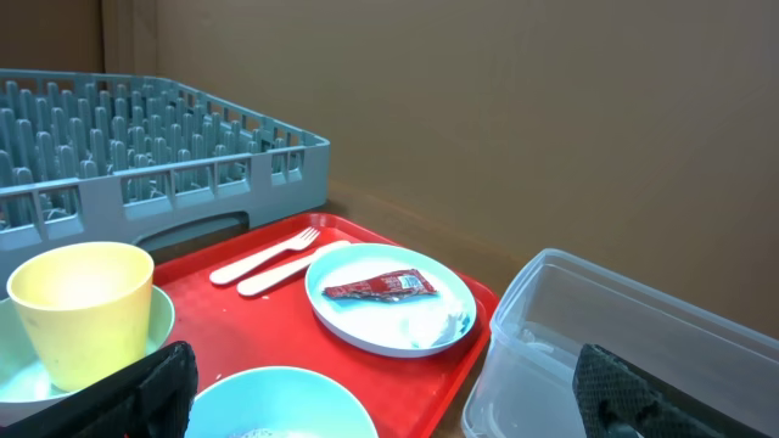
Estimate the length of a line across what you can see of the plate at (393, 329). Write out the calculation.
True size ≈ 17.9 cm
Opposite edges: (306, 273), (472, 328)
Apparent size = sqrt((472 - 306)^2 + (328 - 273)^2) = 175 px
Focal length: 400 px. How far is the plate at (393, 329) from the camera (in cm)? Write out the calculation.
Depth = focal length * true size / apparent size = 400 * 17.9 / 175 = 40.9 cm
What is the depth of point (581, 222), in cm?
55.3
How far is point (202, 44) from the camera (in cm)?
84.1
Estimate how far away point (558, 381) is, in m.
0.240
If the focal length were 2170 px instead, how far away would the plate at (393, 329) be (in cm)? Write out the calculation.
Depth = focal length * true size / apparent size = 2170 * 17.9 / 175 = 222.0 cm
